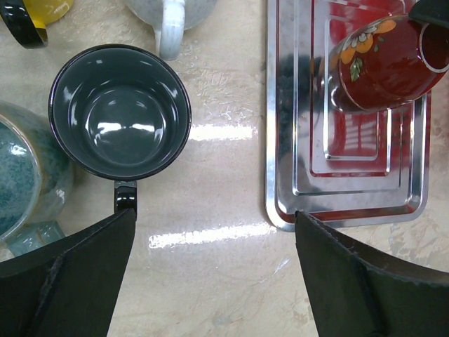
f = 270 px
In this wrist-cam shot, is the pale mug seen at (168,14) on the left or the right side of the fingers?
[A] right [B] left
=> [B]
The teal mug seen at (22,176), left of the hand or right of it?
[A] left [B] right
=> [A]
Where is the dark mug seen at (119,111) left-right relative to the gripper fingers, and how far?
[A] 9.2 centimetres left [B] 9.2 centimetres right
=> [A]
